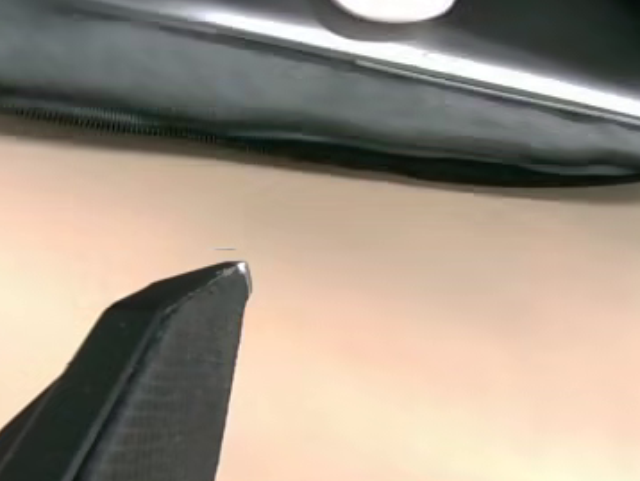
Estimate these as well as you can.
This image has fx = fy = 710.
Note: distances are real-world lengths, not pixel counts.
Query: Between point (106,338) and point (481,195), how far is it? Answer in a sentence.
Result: It comes to 7.4 inches.
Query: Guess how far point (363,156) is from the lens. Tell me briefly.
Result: Maybe 9.2 inches.
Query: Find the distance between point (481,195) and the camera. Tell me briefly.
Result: Maybe 9.6 inches.
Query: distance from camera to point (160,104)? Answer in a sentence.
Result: Its depth is about 8.7 inches.
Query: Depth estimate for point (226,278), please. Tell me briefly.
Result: Looks like 3.7 inches.
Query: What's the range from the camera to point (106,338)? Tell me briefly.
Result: About 3.0 inches.
